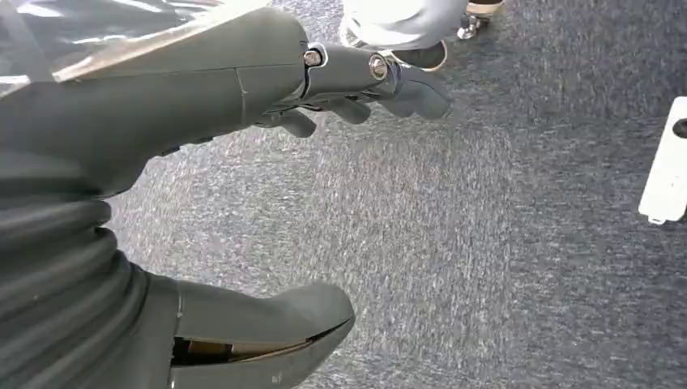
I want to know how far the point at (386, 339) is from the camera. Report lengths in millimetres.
Depth: 685mm.

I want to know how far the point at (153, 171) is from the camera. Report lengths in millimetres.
Depth: 1330mm.

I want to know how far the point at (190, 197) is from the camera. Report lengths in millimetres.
Depth: 1164mm.

